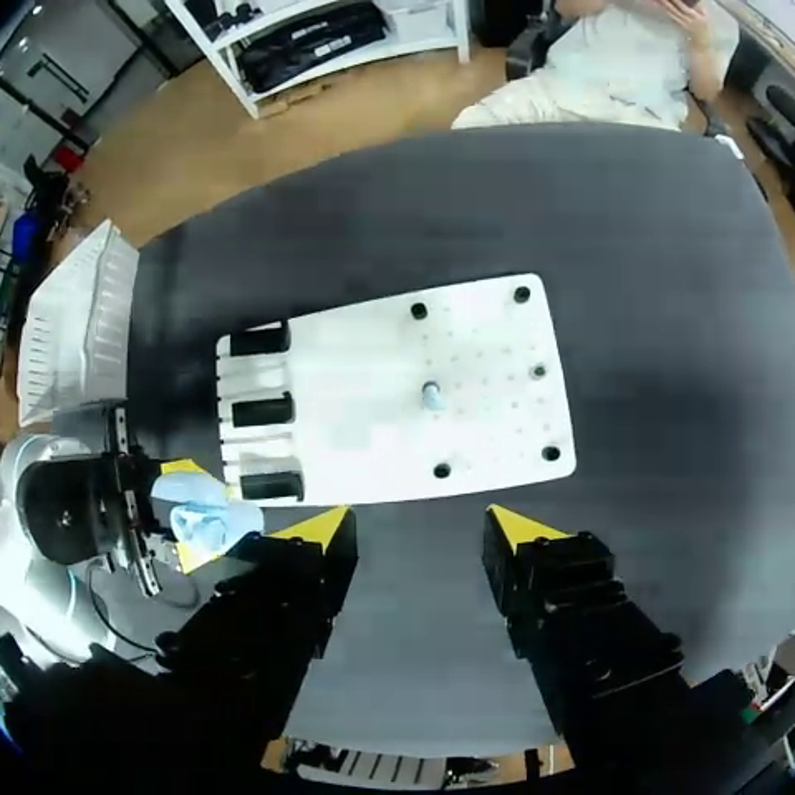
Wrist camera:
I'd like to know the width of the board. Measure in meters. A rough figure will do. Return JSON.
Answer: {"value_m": 0.16}
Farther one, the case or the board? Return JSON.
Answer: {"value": "board"}
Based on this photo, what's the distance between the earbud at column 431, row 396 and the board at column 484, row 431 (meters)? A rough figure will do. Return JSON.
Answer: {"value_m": 0.05}
